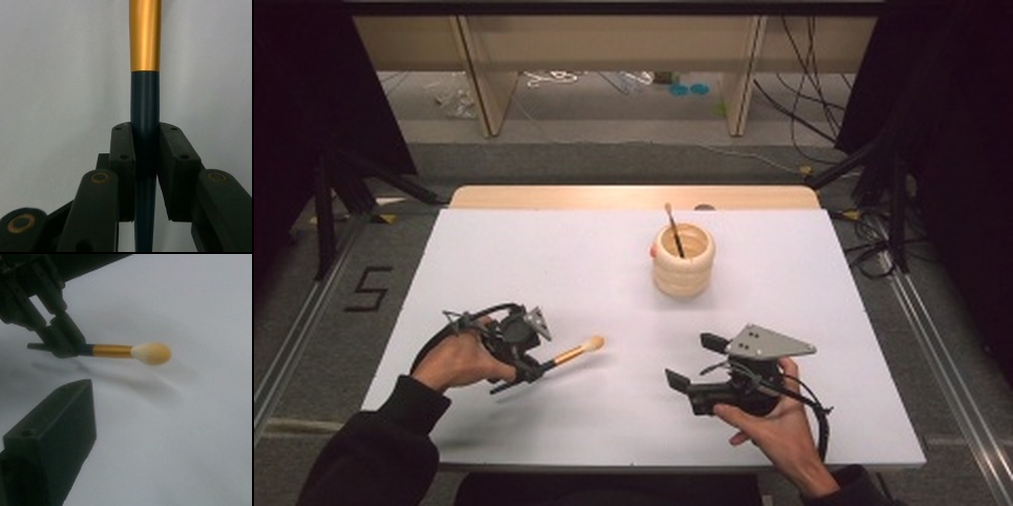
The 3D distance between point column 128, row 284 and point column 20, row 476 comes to 17 inches.
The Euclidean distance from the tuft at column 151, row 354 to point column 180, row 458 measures 4 inches.
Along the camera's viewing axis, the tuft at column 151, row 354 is 10 inches out.
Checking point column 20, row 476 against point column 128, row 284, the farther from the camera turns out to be point column 128, row 284.
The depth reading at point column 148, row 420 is 10 inches.
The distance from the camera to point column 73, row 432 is 3 inches.
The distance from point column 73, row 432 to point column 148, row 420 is 7 inches.
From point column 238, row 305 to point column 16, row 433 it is 13 inches.
